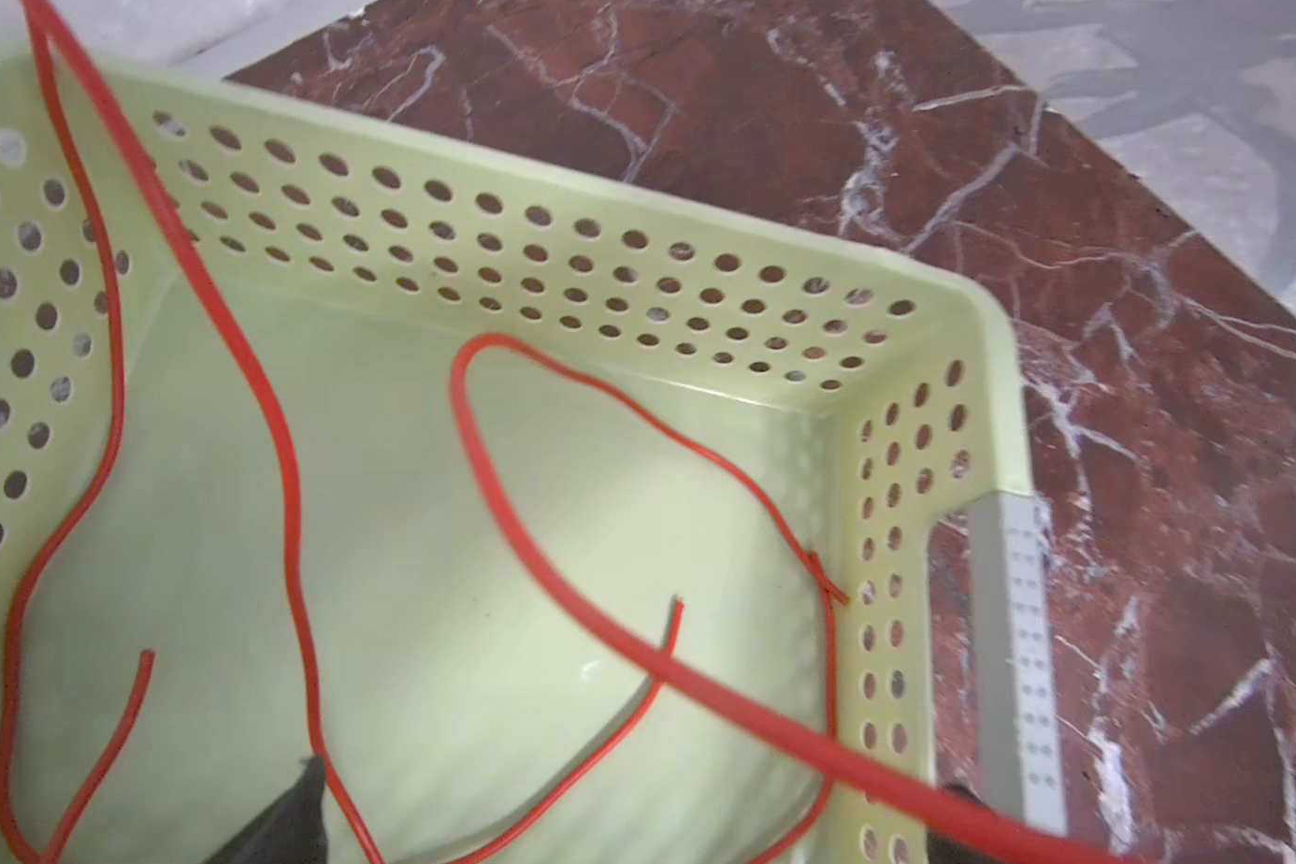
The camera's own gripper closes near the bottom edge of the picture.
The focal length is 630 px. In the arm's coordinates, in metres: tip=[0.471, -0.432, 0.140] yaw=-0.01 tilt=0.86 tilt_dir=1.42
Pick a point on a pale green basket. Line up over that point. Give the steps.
Pale green basket: pixel (833, 359)
Spot straight below the gripper: (562, 781)
Offset right in the image ≈ 0.093 m
Offset up in the image ≈ 0.132 m
Image right, in the arm's axes = (cos(yaw), sin(yaw)) = (cos(-0.01), sin(-0.01)) = (1.000, -0.010)
Image up, in the arm's axes = (-sin(yaw), cos(yaw)) = (0.010, 1.000)
Move = offset right × image right + offset up × image up = 0.093 × (1.000, -0.010) + 0.132 × (0.010, 1.000) = (0.094, 0.131) m
Goal = tip + move = (0.471, -0.432) + (0.094, 0.131) = (0.565, -0.301) m
Distance to move = √(0.094² + 0.131²) = 0.161 m
Lined up before the move (within 0.02 m)? 0.161 ≥ 0.02, so no
